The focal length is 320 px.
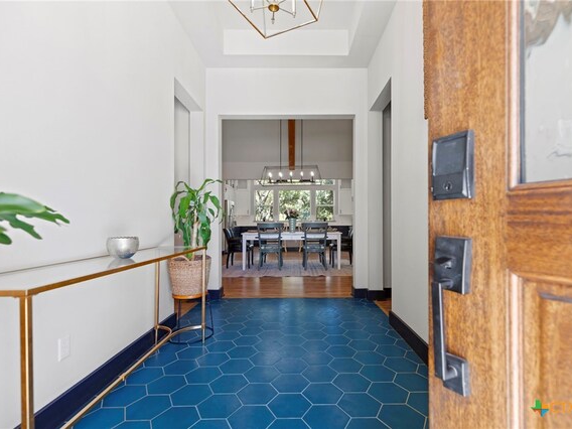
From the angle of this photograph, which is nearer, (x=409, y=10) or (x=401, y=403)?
(x=401, y=403)

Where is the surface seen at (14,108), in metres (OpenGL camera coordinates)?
(-1.15, 0.45, -1.39)

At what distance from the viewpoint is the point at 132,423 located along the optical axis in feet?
5.38

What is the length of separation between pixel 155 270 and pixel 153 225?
38 cm

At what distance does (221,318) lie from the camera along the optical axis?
3.27 m

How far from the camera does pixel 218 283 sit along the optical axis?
4009mm

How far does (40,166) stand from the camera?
1523mm

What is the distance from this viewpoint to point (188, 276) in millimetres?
2839

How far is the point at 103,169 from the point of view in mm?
1975

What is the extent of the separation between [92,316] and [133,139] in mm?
1206

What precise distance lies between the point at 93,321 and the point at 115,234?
54cm

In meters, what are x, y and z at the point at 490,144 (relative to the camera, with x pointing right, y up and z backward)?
(0.30, 0.10, -0.47)

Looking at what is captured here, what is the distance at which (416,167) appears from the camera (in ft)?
7.72

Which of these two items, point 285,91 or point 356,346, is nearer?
point 356,346

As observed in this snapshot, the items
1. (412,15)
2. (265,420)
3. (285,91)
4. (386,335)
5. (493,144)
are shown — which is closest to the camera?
(493,144)

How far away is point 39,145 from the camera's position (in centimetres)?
152

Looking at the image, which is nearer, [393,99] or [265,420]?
[265,420]

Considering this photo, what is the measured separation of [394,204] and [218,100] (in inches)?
99.4

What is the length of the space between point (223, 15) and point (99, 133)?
230cm

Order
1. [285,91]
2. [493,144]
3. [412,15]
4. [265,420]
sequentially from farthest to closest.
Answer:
[285,91] > [412,15] > [265,420] > [493,144]

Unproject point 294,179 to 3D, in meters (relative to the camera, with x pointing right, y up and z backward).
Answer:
(0.23, 0.91, -8.31)

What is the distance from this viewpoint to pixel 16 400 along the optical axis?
139 centimetres

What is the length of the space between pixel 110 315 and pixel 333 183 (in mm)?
8872
